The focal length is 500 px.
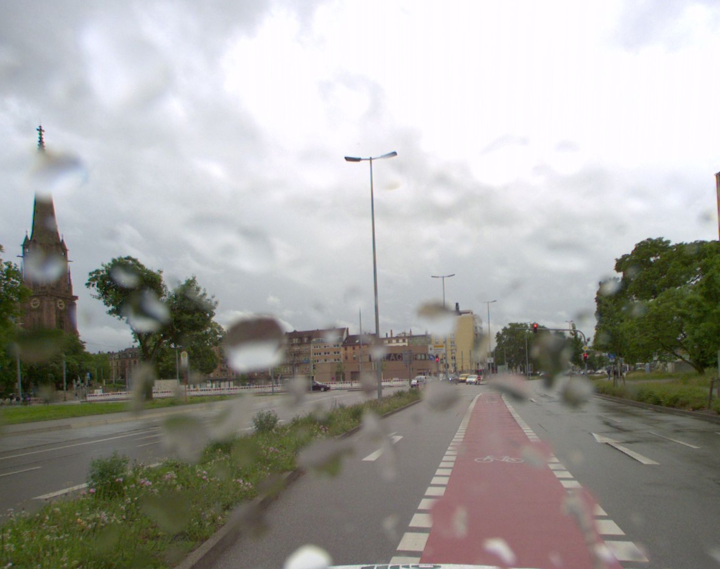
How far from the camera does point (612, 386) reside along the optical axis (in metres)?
30.7

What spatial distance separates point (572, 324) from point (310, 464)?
49386mm

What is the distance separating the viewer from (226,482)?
5.93 metres

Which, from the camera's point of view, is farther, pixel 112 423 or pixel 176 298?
pixel 176 298

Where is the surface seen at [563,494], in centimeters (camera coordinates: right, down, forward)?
(264, 265, 597)

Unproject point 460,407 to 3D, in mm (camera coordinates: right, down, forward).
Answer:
(4917, 5893, 23524)

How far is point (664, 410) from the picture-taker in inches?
746

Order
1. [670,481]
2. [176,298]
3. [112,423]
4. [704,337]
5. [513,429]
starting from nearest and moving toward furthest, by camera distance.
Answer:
[670,481]
[513,429]
[704,337]
[112,423]
[176,298]

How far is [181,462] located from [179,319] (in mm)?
32451

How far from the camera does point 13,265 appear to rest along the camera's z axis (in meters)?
44.6

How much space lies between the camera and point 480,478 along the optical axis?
277 inches

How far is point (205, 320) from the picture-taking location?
4112 cm

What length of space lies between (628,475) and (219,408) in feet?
96.5

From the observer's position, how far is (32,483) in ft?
27.7

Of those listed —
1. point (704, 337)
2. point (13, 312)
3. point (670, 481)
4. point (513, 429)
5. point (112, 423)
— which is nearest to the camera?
point (670, 481)

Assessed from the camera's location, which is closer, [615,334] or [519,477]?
[519,477]

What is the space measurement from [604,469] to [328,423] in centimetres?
771

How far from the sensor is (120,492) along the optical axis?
6.21 metres

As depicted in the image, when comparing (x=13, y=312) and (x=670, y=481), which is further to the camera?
(x=13, y=312)

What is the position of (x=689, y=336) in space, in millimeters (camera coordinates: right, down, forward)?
(12124, 1861, 17611)

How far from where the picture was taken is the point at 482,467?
7894 millimetres

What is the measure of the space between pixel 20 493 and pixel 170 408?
83.7 feet

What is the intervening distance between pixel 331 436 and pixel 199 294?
106 ft
